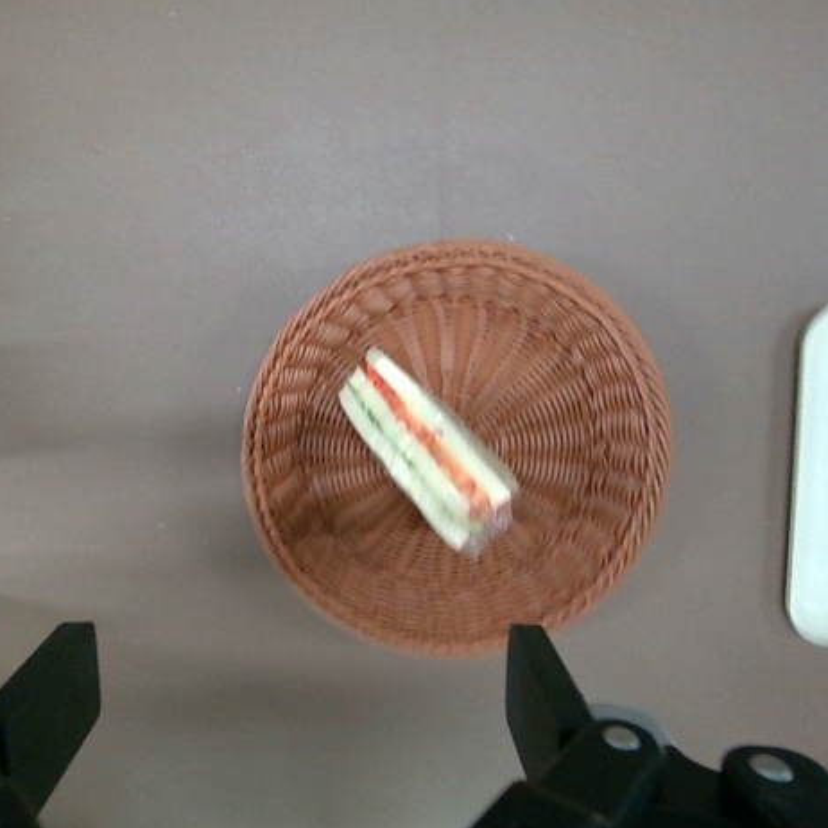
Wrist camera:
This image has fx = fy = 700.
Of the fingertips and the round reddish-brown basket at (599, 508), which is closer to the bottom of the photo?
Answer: the fingertips
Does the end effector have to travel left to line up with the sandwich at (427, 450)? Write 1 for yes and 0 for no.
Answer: 0
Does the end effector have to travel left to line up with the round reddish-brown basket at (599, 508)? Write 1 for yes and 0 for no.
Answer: 0
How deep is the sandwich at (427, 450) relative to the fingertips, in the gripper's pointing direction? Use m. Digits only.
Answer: 0.271
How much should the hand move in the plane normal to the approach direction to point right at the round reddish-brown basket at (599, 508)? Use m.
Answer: right: 0.190 and down: 0.076
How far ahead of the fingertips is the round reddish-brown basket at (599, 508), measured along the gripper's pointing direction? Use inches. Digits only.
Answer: 13.2
